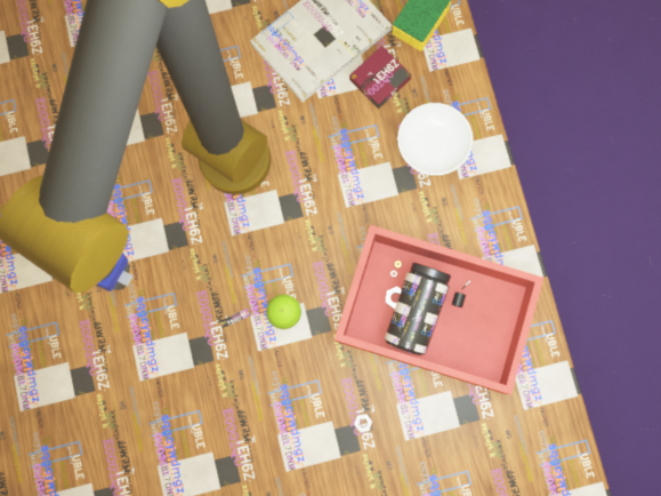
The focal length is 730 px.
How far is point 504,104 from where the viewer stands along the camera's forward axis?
1977 millimetres

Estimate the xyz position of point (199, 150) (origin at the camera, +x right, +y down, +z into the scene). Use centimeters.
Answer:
(-21.1, -15.7, 119.6)

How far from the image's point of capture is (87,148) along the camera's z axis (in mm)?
778

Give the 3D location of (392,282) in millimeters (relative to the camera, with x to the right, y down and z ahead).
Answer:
(108, 61, 1271)

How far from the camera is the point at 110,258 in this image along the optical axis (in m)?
0.873

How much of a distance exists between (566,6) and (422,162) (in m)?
1.011

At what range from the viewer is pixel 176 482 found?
1234mm

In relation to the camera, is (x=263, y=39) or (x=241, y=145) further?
(x=263, y=39)

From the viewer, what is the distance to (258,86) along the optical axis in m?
1.352

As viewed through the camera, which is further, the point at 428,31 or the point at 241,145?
the point at 428,31

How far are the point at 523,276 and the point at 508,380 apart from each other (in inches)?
6.79

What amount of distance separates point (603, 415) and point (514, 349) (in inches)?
30.91

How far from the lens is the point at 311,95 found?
1.342 meters

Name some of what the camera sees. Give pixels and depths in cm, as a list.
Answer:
- book (321, 34): 134.7 cm
- bowl (435, 138): 131.2 cm
- box (380, 77): 131.5 cm
- jar (418, 309): 117.6 cm

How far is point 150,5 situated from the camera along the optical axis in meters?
0.728

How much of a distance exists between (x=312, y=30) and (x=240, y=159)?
12.98 inches

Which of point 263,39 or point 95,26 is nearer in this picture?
point 95,26

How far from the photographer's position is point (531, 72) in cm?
198.9
